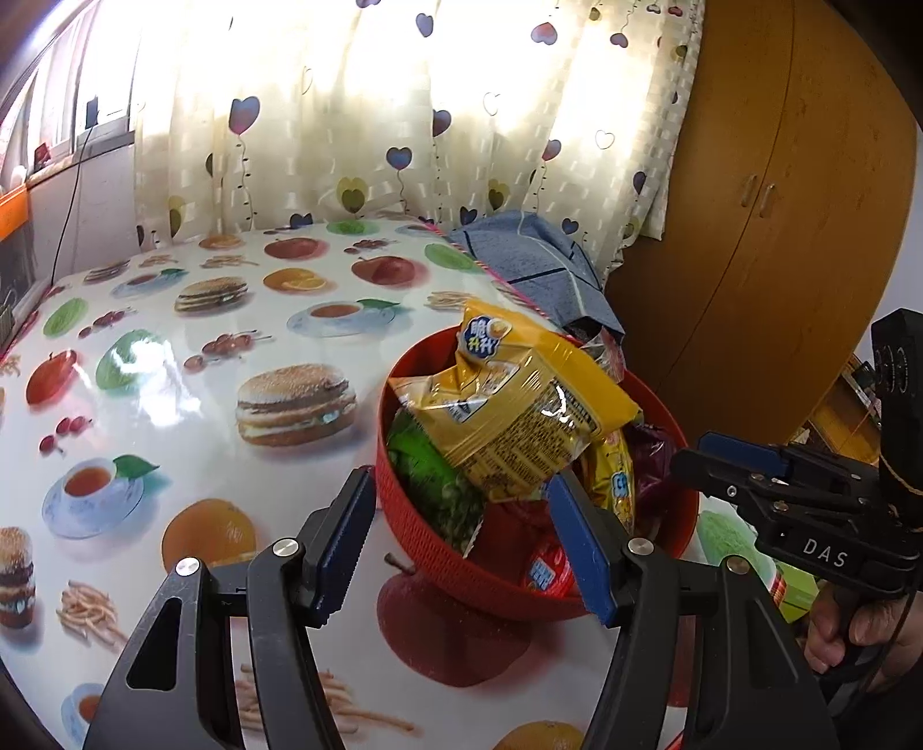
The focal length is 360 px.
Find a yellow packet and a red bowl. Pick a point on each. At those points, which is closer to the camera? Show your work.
Yellow packet: at (520, 402), depth: about 15.5 cm
Red bowl: at (488, 587), depth: about 13.4 cm
Comparison: 13.4 < 15.5
Closer: red bowl
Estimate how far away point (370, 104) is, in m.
0.460
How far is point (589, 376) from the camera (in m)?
0.157
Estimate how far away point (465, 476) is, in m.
0.175
